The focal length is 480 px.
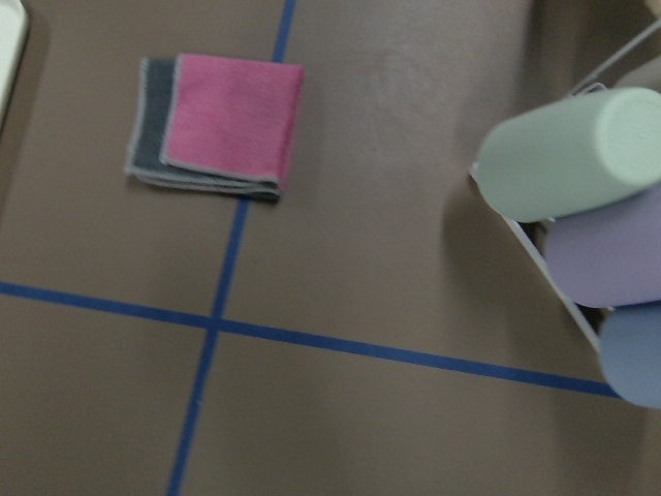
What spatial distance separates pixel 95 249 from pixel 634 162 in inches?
15.47

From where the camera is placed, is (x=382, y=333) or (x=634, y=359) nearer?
(x=634, y=359)

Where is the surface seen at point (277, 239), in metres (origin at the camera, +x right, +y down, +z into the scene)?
(-0.045, -0.006, 0.403)

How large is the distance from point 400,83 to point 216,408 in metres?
0.316

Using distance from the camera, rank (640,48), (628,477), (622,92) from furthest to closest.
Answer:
(640,48) > (628,477) > (622,92)

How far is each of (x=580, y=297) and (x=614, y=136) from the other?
12.0 centimetres

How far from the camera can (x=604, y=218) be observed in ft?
0.932

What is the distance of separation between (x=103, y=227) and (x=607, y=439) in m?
0.452

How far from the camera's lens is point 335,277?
1.310 feet

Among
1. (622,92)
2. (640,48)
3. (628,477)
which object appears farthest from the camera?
(640,48)

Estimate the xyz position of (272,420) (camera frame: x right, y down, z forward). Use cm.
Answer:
(-4.8, 14.1, 38.7)

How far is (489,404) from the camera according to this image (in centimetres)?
38.8

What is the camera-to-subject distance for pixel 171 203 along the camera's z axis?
40.6cm

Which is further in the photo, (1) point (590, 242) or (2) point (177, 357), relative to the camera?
(2) point (177, 357)

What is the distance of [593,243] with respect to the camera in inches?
11.53

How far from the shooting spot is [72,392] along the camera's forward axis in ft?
1.280

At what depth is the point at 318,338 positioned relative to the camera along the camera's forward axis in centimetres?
39.4

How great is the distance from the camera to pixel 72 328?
39.6 centimetres

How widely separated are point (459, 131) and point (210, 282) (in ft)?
0.814

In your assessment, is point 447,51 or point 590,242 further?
point 447,51

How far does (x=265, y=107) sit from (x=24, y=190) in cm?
22.0

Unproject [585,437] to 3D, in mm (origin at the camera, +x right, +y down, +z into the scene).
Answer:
(206, 155, 385)

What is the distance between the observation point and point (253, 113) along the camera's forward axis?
396 millimetres
